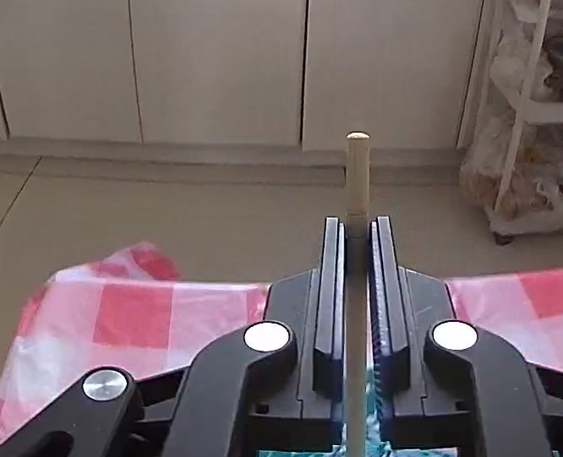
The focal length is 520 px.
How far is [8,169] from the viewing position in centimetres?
120.4

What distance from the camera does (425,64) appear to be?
1024 millimetres

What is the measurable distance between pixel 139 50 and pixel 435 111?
663mm

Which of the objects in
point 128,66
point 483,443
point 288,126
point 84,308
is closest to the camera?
point 483,443

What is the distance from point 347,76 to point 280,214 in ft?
1.073

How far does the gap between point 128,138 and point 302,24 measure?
0.494 meters

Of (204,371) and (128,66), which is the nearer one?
(204,371)

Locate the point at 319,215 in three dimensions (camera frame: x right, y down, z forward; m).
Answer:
(0.080, -0.027, 1.118)

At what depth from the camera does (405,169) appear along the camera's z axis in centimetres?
121.2

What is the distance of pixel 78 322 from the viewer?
36.2cm

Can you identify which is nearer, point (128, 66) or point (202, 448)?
point (202, 448)

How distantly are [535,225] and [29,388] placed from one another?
0.964 metres

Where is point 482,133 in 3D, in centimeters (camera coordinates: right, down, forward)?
(39.8, -18.1, 96.9)

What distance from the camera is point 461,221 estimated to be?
108.6 centimetres

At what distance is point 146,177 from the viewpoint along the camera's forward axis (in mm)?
1200

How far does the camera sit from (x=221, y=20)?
38.53 inches

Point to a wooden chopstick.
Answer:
(356,439)

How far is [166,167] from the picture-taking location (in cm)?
122.8
